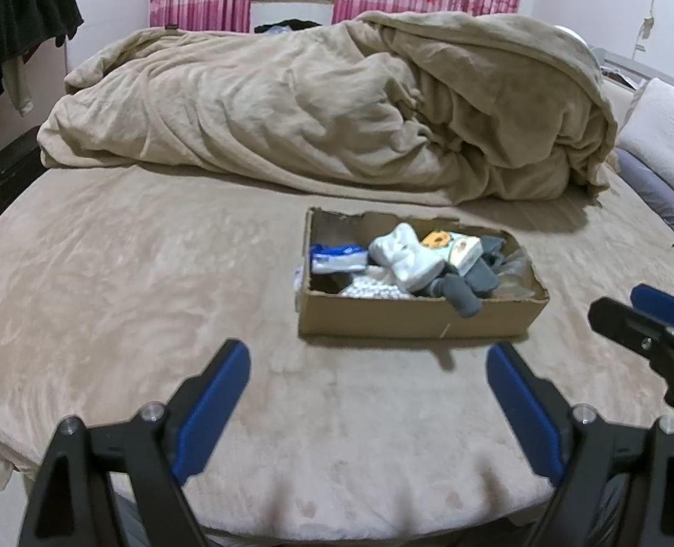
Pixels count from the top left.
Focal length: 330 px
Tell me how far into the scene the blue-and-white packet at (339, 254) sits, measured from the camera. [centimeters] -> 31.9
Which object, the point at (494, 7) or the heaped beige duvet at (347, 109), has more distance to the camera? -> point at (494, 7)
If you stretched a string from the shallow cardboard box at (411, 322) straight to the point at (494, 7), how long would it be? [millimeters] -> 3025
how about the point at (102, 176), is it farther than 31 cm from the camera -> yep
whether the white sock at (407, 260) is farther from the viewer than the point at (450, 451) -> yep
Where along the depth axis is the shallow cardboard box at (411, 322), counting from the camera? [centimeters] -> 30.1
